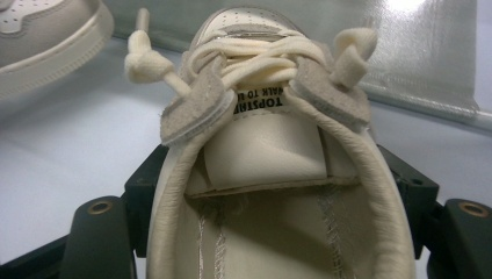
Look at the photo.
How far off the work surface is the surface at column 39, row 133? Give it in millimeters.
0
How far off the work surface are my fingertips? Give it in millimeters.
45
